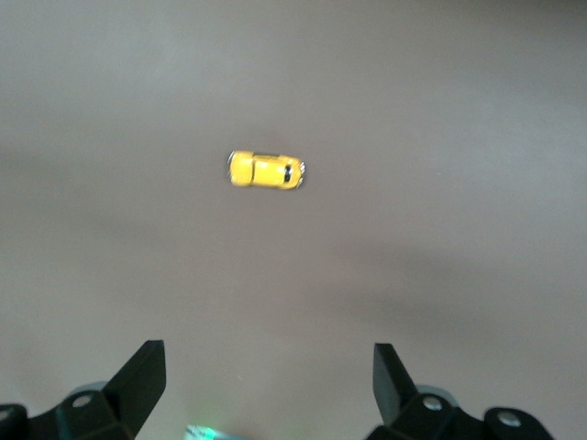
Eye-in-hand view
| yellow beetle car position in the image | <266, 170> |
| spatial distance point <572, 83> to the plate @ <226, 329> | No plate in this image. |
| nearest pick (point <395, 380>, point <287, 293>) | Point <395, 380>. |
